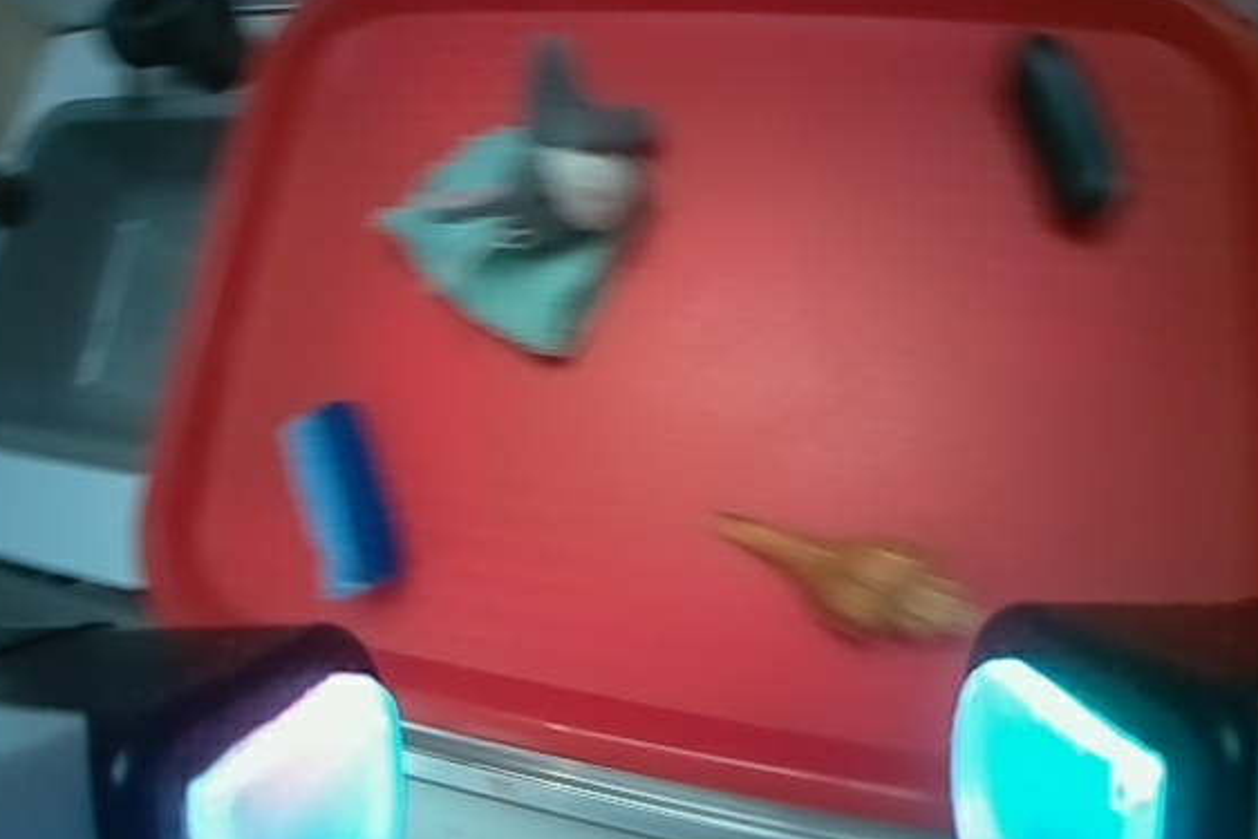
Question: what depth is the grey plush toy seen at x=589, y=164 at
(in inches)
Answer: 12.3 in

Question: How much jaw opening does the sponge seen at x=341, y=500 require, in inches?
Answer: 1.3 in

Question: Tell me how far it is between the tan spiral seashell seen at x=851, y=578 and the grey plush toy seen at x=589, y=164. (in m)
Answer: 0.200 m

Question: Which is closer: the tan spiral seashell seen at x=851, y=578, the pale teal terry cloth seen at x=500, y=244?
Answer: the tan spiral seashell

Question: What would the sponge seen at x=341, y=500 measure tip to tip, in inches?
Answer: 3.1 in

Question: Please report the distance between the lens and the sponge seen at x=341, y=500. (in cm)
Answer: 30.2 cm

